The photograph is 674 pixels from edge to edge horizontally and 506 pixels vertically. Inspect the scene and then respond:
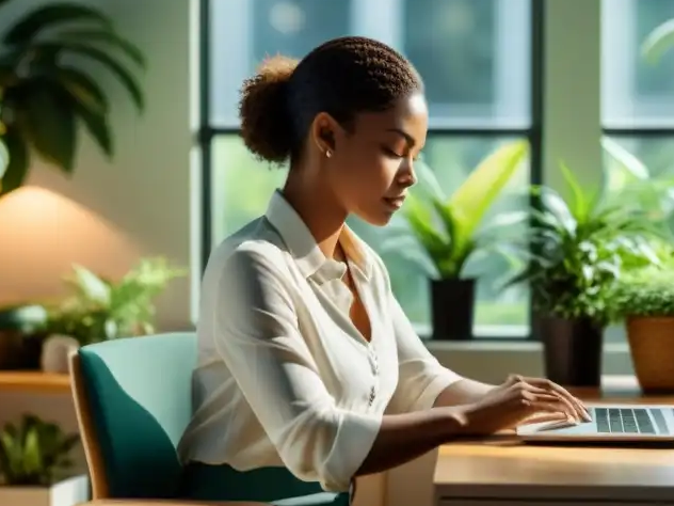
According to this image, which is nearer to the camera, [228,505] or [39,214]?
[228,505]

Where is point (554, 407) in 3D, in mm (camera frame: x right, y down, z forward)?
(316, 224, 2214)

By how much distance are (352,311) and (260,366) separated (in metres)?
0.40

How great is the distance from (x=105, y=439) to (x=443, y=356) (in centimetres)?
274

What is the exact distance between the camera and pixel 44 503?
14.7 feet

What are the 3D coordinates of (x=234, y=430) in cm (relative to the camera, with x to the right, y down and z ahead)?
(-15, 27, 230)

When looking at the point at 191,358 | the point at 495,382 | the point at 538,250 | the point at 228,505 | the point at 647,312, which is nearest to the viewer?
the point at 228,505

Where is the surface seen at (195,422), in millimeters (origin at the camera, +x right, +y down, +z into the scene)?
(-221, 264, 2395)

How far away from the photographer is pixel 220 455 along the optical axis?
2.32 meters

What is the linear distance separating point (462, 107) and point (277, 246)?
116 inches

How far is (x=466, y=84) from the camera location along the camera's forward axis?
17.0 ft

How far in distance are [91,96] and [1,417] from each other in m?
1.08

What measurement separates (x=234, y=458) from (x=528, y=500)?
22.4 inches

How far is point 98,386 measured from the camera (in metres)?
2.27

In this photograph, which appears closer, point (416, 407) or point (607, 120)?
point (416, 407)

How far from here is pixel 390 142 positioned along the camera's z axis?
7.56ft

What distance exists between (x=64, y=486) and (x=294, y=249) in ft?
7.93

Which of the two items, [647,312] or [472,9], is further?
[472,9]

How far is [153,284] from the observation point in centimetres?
483

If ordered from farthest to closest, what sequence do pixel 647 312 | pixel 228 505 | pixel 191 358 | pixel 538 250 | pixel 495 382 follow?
1. pixel 495 382
2. pixel 538 250
3. pixel 647 312
4. pixel 191 358
5. pixel 228 505

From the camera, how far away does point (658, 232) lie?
4.23 meters

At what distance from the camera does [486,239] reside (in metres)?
4.96

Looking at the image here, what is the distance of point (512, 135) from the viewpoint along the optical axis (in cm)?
514
